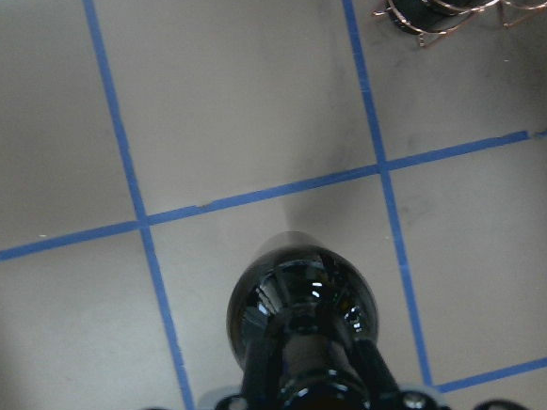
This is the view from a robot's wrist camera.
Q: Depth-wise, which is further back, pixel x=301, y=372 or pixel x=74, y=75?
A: Pixel x=74, y=75.
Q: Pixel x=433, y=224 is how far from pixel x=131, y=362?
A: 0.335 m.
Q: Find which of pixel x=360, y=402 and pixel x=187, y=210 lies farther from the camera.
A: Pixel x=187, y=210.
